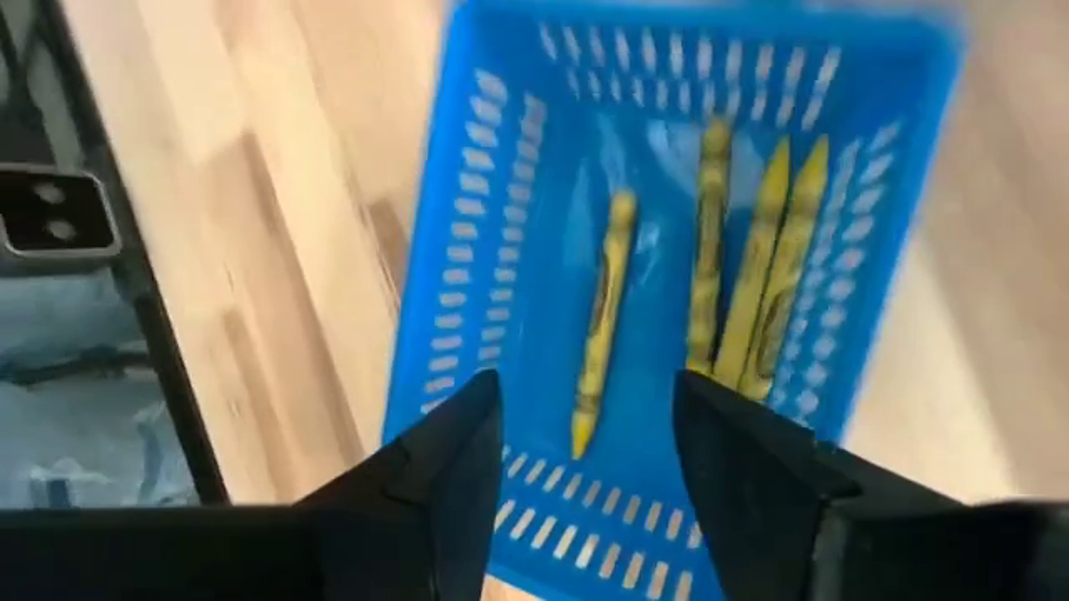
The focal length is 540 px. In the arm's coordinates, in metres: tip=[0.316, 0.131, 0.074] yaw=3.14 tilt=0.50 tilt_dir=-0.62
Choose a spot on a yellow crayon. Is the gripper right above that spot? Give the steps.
Yellow crayon: at (625, 207)
Spot straight below the gripper: (673, 338)
Gap right in the image ≈ -0.016 m
Gap up in the image ≈ 0.044 m
Image right, in the arm's axes = (cos(yaw), sin(yaw)) = (cos(3.14), sin(3.14)) = (-1.000, 0.002)
Image up, in the arm's axes = (-sin(yaw), cos(yaw)) = (-0.002, -1.000)
Move = gap right × image right + gap up × image up = -0.016 × (-1.000, 0.002) + 0.044 × (-0.002, -1.000) = (0.016, -0.044) m
Target = tip + move = (0.316, 0.131) + (0.016, -0.044) = (0.332, 0.087) m
Distance to move = √(0.016² + (-0.044)²) = 0.047 m
Lined up (within 0.02 m)? 0.047 ≥ 0.02, so no
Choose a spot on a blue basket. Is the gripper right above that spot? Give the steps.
Blue basket: at (558, 65)
Spot straight below the gripper: (673, 338)
Gap right in the image ≈ -0.029 m
Gap up in the image ≈ 0.083 m
Image right, in the arm's axes = (cos(yaw), sin(yaw)) = (cos(3.14), sin(3.14)) = (-1.000, 0.002)
Image up, in the arm's axes = (-sin(yaw), cos(yaw)) = (-0.002, -1.000)
Move = gap right × image right + gap up × image up = -0.029 × (-1.000, 0.002) + 0.083 × (-0.002, -1.000) = (0.029, -0.083) m
Target = tip + move = (0.316, 0.131) + (0.029, -0.083) = (0.345, 0.048) m
Distance to move = √(0.029² + (-0.083)²) = 0.088 m
Lined up (within 0.02 m)? 0.088 ≥ 0.02, so no
